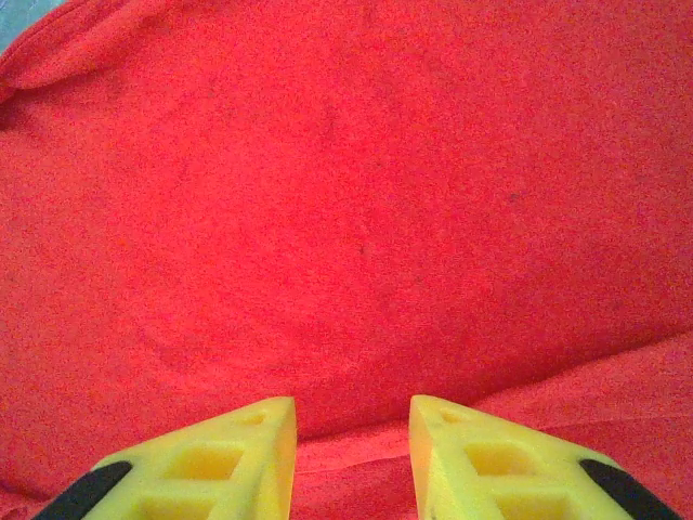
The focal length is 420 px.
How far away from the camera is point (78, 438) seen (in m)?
0.240

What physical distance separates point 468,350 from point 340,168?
3.61 inches

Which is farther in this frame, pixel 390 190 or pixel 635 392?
pixel 390 190

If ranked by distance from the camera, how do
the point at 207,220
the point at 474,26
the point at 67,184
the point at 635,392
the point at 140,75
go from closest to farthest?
the point at 635,392, the point at 474,26, the point at 207,220, the point at 140,75, the point at 67,184

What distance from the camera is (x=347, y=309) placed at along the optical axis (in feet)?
0.593

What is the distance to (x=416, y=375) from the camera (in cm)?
16.9

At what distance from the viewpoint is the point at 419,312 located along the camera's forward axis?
0.555 feet

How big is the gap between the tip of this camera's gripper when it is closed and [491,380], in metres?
0.084

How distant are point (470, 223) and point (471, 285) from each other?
0.078ft

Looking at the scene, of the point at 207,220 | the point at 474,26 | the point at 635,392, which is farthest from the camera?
the point at 207,220

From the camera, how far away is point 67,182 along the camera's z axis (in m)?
0.250

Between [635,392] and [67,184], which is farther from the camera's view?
[67,184]

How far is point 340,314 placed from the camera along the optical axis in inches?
7.15

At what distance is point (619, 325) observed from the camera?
14.3 centimetres

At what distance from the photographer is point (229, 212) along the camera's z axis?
205 millimetres

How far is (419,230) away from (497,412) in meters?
0.075

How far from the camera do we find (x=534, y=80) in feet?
0.510

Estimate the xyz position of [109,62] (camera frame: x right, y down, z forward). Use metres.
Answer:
(-0.137, -0.110, 0.238)

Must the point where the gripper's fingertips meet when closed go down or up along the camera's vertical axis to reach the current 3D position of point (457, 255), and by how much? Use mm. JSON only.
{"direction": "up", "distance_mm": 36}

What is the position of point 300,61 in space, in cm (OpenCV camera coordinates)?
(-2.3, -8.9, 19.3)

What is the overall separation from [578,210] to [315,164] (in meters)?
0.107

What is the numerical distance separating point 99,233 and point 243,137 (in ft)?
0.352

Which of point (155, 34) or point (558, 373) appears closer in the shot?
point (558, 373)

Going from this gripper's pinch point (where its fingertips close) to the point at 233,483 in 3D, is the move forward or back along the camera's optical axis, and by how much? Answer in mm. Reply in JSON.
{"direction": "back", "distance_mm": 35}

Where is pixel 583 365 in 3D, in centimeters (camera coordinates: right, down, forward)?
(8.1, 3.8, 14.7)

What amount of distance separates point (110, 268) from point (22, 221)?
86 mm

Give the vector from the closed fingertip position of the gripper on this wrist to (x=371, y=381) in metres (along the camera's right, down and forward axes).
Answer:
(0.008, 0.017, 0.082)
